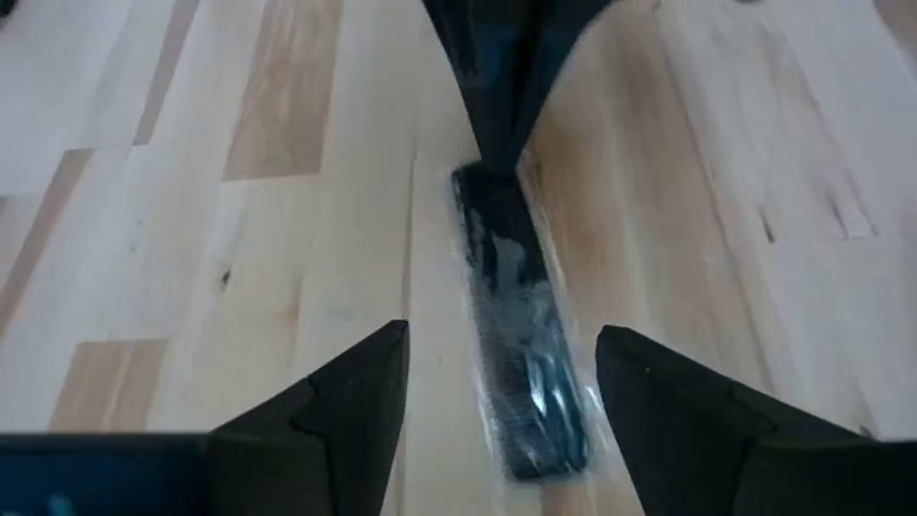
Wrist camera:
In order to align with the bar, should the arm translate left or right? right
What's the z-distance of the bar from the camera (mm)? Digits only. 165
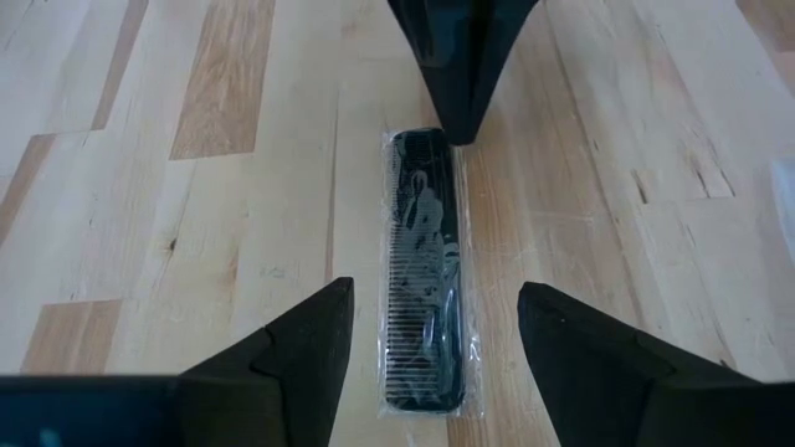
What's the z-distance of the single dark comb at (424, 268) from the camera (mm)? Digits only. 169
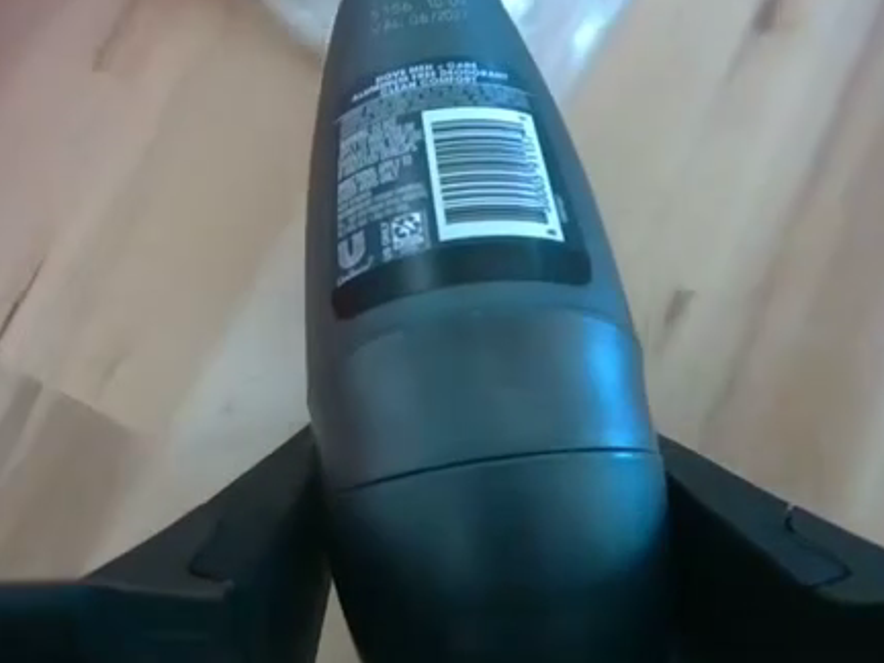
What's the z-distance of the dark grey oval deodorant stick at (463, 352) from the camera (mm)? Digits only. 77
